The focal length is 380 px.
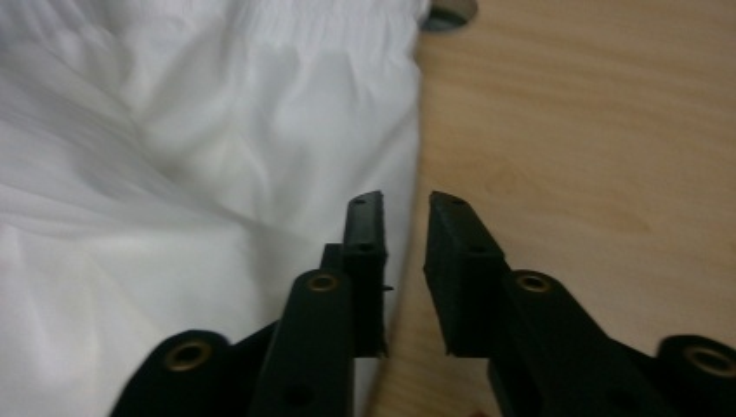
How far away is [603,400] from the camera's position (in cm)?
4.8

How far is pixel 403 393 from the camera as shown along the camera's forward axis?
0.133 meters

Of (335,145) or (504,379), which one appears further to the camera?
(335,145)

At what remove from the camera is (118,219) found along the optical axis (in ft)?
0.507

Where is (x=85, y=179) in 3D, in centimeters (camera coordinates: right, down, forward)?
(-12.7, -1.3, 16.9)

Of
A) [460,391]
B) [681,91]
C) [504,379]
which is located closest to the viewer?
[504,379]

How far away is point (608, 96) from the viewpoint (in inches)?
7.60

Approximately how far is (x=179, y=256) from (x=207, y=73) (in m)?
0.123

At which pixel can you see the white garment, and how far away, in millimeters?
(191,174), 178 millimeters

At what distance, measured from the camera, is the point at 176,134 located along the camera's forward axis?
194 millimetres

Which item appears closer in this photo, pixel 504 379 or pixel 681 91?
pixel 504 379

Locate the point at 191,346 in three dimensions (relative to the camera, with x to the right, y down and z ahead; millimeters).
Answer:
(-28, 22, 60)

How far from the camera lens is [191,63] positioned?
0.217m

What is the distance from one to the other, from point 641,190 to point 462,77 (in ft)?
0.331

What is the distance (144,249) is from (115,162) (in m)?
0.060

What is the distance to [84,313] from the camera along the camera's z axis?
12.6 cm

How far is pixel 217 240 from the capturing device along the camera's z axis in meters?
0.145

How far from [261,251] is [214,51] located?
14.3 centimetres
